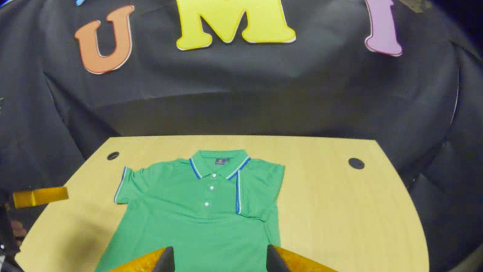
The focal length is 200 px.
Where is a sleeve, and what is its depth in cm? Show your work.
Location: (259, 180)
Edges: (236, 185), (278, 194)
Size in pixels = √((278 − 236)² + (194 − 185)²) = 43 px
True size ≈ 10.4 cm
Distance from the camera = focal length × true size / size in pixels = 200 × 10.4 / 43 = 48.4 cm
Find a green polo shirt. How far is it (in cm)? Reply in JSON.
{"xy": [200, 198], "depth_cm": 46.0}
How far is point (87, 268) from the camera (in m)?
0.31
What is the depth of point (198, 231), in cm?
38.1
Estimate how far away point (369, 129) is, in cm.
51.3
